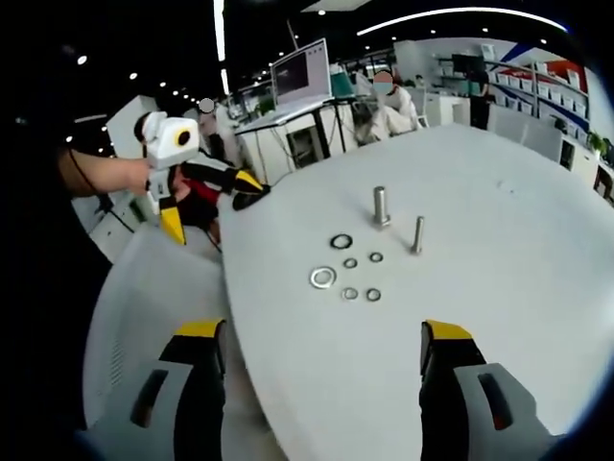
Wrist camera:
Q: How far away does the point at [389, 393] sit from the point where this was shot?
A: 13.8 cm
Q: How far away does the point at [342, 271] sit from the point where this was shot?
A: 26.8 cm
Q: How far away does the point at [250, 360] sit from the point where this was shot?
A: 19.4 cm
